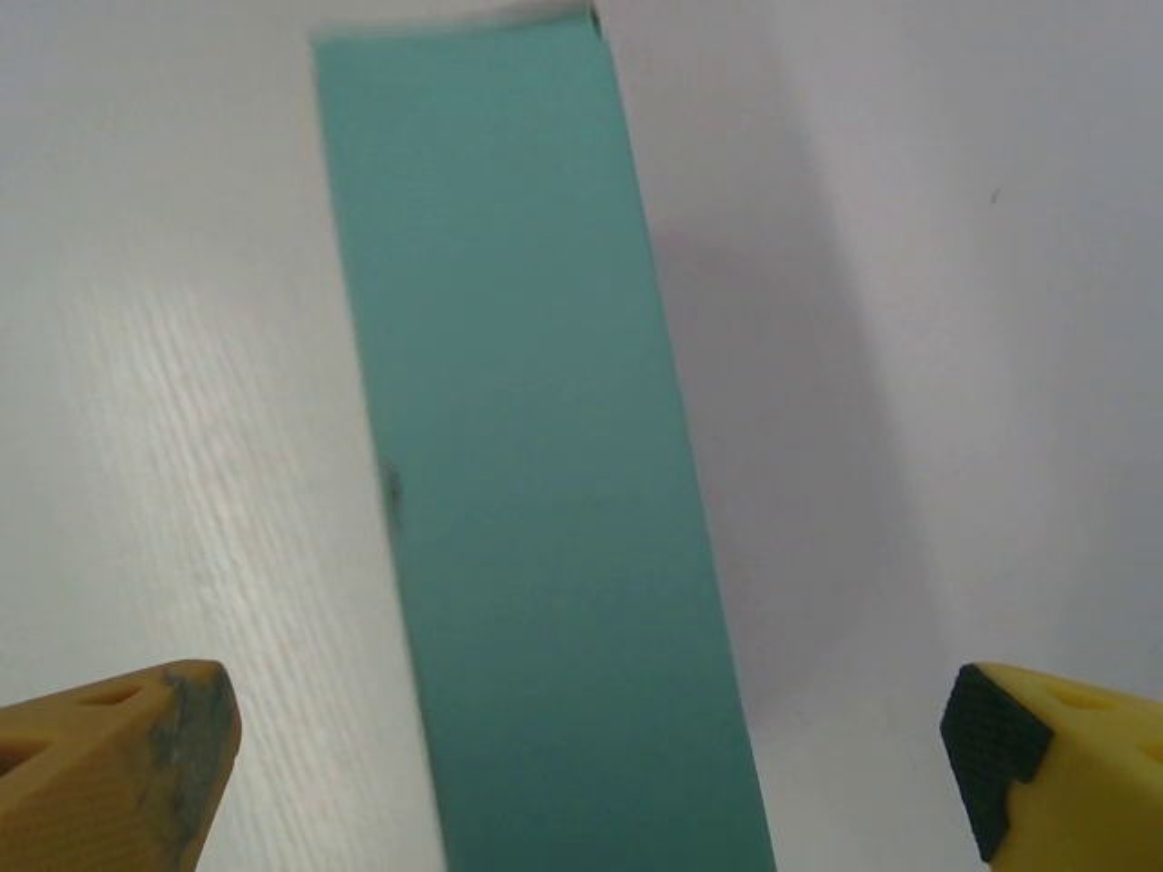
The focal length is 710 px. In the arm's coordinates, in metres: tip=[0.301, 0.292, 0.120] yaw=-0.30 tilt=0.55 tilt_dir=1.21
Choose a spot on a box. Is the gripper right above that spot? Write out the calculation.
Box: at (527, 473)
Where the gripper would land: (592, 704)
Offset right in the image ≈ -0.009 m
Offset up in the image ≈ 0.031 m
Image right, in the arm's axes = (cos(yaw), sin(yaw)) = (cos(-0.30), sin(-0.30)) = (0.955, -0.296)
Image up, in the arm's axes = (-sin(yaw), cos(yaw)) = (0.296, 0.955)
Move = offset right × image right + offset up × image up = -0.009 × (0.955, -0.296) + 0.031 × (0.296, 0.955) = (0.001, 0.032) m
New position = tip + move = (0.301, 0.292) + (0.001, 0.032) = (0.302, 0.324) m
Distance to move = √(0.001² + 0.032²) = 0.032 m
Lined up (within 0.02 m)? 0.032 ≥ 0.02, so no
